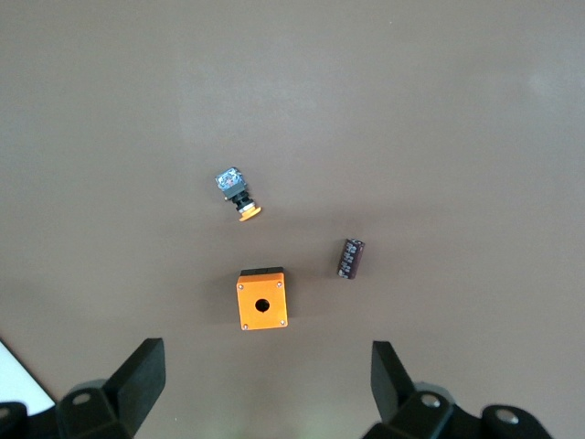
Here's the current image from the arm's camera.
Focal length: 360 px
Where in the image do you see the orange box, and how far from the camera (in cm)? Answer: 262,300, 55.2 centimetres
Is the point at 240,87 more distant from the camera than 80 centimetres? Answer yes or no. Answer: no
